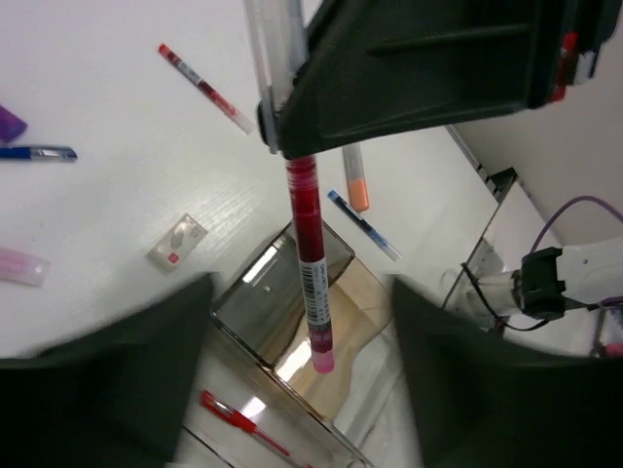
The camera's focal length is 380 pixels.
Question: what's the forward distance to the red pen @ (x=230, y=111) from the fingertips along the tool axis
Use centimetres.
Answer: 33.9 cm forward.

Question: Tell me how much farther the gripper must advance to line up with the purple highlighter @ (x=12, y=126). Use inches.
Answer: 8.3 in forward.

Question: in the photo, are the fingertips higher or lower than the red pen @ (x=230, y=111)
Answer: The fingertips are lower in the photo.

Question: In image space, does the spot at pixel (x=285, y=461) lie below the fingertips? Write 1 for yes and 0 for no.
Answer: 1.

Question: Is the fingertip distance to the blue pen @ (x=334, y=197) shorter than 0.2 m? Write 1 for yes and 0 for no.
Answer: 0

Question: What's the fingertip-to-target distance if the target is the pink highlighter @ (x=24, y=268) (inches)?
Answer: Close to 11.6 in.

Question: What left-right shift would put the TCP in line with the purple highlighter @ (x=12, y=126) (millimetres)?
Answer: Maybe 262 mm to the left.

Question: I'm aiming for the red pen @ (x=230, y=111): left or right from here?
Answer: Looks like left.

